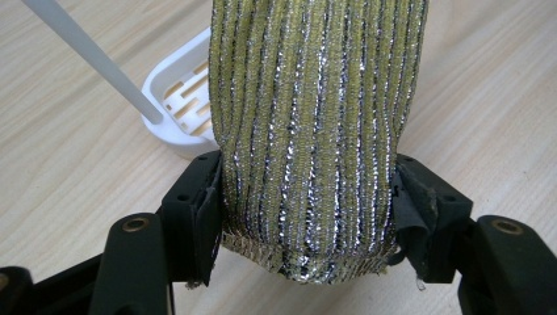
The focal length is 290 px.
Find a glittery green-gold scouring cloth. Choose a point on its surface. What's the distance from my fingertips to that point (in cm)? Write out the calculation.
Where the fingertips would meet: pixel (302, 176), depth ≈ 11.4 cm
Glittery green-gold scouring cloth: pixel (314, 59), depth ≈ 7.1 cm
Ahead = object depth − fingertip depth = 7.1 − 11.4 = -4.3 cm
Right of the fingertips ≈ -0.1 cm
Down from the fingertips ≈ -3.2 cm
Total distance = √(ahead² + right² + down²) = √((-4.3)² + (-0.1)² + (-3.2)²) = 5.4 cm
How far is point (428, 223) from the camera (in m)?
0.071
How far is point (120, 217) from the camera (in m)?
0.167
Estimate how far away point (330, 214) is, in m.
0.077
